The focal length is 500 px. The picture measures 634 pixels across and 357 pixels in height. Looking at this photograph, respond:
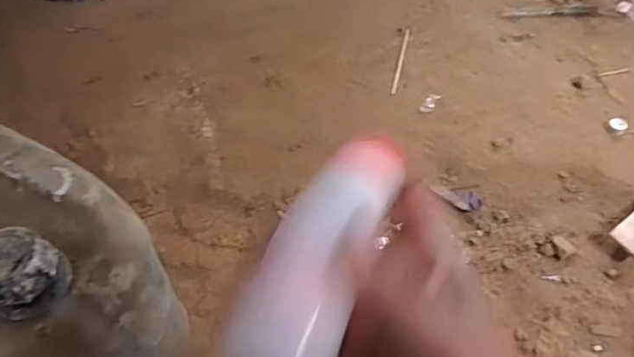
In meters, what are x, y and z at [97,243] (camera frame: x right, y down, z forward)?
(-0.189, 0.057, 0.428)

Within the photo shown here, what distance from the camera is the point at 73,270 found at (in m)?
0.413

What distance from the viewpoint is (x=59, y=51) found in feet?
4.028

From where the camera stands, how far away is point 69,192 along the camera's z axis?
425mm

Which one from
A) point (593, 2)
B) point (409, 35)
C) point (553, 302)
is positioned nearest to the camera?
point (553, 302)

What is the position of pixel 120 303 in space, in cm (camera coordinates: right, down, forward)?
(-18.5, 11.9, 46.6)

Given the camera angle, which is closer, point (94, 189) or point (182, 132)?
point (94, 189)

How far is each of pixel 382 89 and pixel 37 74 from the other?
0.793 meters

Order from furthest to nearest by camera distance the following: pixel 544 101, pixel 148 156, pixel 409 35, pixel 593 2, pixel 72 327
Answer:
pixel 593 2 > pixel 409 35 > pixel 544 101 > pixel 148 156 > pixel 72 327

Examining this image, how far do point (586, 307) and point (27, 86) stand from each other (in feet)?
3.983

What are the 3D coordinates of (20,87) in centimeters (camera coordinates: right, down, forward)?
(-66.6, -20.1, 114.4)

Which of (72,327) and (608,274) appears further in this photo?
(608,274)

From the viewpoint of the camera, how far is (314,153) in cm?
102.1

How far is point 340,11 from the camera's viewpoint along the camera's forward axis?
1.339 meters

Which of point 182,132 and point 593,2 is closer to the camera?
point 182,132

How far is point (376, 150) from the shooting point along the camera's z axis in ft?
0.733

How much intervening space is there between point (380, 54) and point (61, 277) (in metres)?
0.985

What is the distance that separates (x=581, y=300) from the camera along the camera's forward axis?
0.807 metres

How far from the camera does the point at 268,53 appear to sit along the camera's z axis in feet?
4.059

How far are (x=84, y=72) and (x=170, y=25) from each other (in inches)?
10.04

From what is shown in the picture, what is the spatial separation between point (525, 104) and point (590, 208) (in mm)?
288

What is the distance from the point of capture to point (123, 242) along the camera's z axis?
455 mm

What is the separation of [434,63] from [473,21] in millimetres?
217
